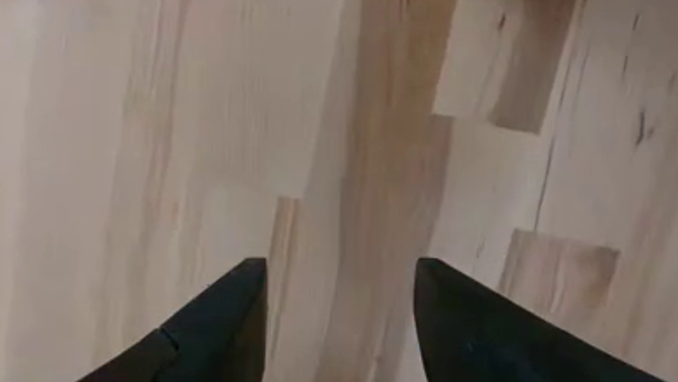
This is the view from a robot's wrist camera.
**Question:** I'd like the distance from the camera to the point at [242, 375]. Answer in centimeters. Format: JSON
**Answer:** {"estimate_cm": 7.7}

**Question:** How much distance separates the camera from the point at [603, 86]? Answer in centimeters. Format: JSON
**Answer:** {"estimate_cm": 23.0}

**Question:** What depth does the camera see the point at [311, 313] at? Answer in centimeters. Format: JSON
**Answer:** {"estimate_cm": 25.7}

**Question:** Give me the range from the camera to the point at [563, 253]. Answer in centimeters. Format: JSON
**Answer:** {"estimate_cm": 24.3}

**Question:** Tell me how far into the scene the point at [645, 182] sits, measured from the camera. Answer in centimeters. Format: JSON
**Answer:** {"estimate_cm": 23.5}

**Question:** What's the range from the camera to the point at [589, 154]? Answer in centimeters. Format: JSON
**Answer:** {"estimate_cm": 23.5}

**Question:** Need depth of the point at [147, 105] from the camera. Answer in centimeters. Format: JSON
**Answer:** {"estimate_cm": 24.6}

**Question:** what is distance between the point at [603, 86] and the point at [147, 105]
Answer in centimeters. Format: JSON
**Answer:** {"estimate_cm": 19.0}

